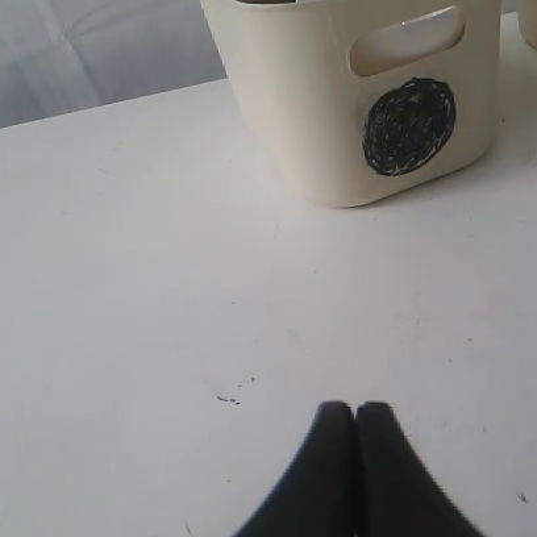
how far the circle bin located at [357, 130] from the black scribbled circle located at [409, 124] -> About 3.7 cm, straight-line.
need width of the black scribbled circle located at [409, 124] -> 6.8 cm wide.
distance from camera to the black scribbled circle located at [409, 124]? -> That's 41.9 cm.
What's the distance from my viewpoint to the circle bin located at [357, 130]? -> It's roughly 40.8 cm from the lens.
